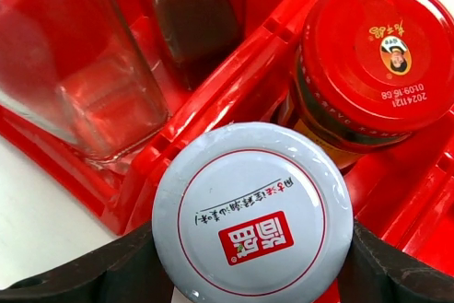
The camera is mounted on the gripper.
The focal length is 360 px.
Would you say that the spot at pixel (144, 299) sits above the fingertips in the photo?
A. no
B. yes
A
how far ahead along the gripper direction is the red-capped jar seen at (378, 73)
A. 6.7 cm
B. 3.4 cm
B
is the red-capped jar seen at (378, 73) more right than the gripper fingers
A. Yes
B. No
A
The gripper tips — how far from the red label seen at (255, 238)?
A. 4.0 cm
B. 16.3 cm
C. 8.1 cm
A
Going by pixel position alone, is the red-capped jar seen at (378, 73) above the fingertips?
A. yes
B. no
A
